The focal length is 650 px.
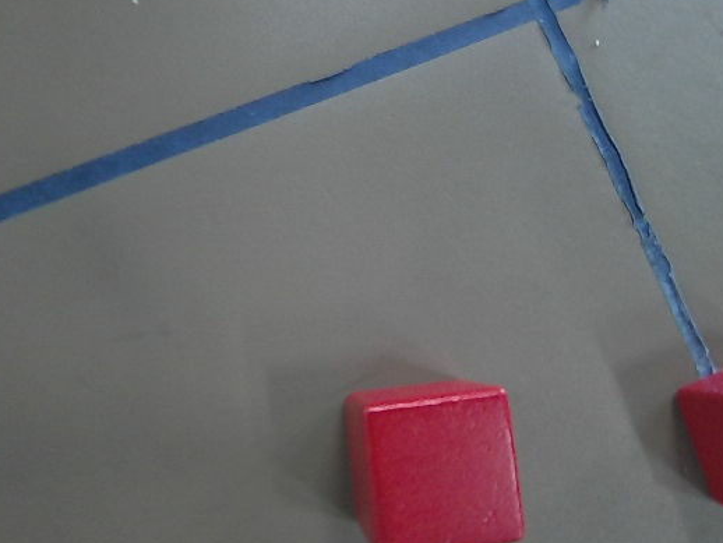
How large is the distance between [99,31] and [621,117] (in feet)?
0.730

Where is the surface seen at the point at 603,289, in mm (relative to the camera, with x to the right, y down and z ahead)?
(103, 8, 277)

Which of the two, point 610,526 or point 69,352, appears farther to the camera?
point 610,526

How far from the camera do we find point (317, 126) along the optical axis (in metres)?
0.266

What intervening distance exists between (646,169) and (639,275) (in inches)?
1.87

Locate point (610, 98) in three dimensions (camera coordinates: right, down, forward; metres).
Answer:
(0.110, -0.077, 0.288)

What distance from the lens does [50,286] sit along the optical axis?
243 mm

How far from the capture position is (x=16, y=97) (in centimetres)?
24.9

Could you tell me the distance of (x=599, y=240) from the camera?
27.9 cm

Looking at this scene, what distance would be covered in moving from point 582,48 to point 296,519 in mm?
233

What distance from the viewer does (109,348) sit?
0.244 m

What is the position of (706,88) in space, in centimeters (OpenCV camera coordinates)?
(15.8, -8.4, 29.6)

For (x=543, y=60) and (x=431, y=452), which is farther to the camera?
(x=543, y=60)

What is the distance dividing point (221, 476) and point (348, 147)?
0.455 feet

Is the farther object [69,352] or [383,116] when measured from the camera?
[383,116]

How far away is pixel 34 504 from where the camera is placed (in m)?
0.234

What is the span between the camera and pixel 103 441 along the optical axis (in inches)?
9.46

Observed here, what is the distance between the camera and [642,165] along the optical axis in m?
0.287

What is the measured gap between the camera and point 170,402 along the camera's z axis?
0.806ft

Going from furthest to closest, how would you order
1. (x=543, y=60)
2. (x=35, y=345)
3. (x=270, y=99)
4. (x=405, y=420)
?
(x=543, y=60), (x=270, y=99), (x=35, y=345), (x=405, y=420)

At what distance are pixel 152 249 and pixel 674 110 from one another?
0.769 feet

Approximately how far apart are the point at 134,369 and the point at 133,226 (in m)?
0.054

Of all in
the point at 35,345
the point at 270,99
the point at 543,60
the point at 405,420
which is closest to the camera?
the point at 405,420
